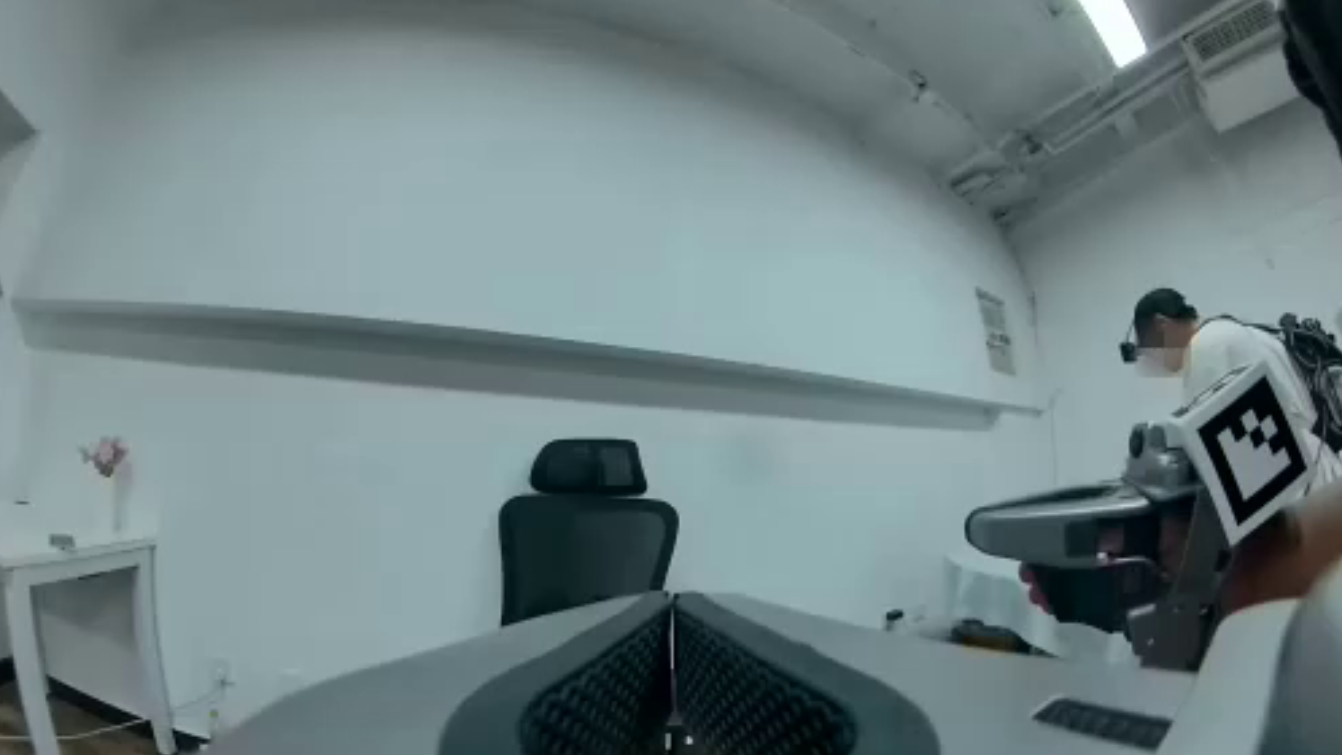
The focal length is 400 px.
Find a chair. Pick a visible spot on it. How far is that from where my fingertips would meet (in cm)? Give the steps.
Where the fingertips would meet: at (689, 584), depth ≈ 11.0 cm
Chair: at (586, 537), depth ≈ 107.4 cm
Forward = object depth - fingertip depth = 107.4 - 11.0 = 96.4 cm
Right of the fingertips ≈ -21.7 cm
Down from the fingertips ≈ 33.2 cm
Total distance = sqrt(forward^2 + right^2 + down^2) = sqrt(96.4^2 + (-21.7)^2 + 33.2^2) = 104.2 cm
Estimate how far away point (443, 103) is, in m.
1.138
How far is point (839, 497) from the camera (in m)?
1.568
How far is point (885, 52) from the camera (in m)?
1.488
